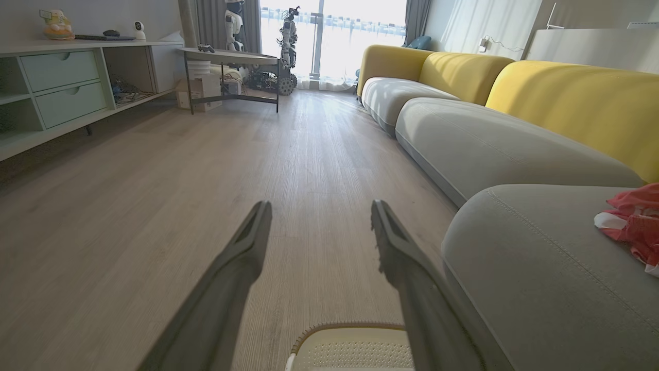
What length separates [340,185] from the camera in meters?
1.207

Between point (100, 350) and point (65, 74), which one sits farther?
point (65, 74)

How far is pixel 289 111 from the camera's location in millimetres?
2372

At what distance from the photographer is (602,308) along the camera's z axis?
0.328 meters

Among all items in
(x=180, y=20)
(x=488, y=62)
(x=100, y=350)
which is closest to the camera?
(x=100, y=350)

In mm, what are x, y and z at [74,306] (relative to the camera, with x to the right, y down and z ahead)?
(-598, 305, 563)

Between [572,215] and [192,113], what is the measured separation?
7.304ft

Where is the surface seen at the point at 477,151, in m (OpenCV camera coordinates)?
(0.578, -0.102, 0.970)

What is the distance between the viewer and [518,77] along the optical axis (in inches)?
57.98

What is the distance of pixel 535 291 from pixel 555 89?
1307mm

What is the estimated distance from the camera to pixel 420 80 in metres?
2.707

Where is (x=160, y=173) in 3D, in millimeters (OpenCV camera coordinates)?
(-763, -19, 1143)

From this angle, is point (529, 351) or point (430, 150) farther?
point (430, 150)

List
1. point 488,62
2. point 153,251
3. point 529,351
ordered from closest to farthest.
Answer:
point 529,351, point 153,251, point 488,62

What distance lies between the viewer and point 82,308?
560mm

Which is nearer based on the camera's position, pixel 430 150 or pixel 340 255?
pixel 340 255

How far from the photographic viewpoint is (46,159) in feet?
3.753

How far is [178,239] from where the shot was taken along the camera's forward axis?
2.606 feet

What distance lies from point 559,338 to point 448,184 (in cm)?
81.9

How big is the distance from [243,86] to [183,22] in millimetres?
889

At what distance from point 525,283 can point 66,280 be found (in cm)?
104.9

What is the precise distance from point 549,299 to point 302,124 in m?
1.825

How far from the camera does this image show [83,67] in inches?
45.73
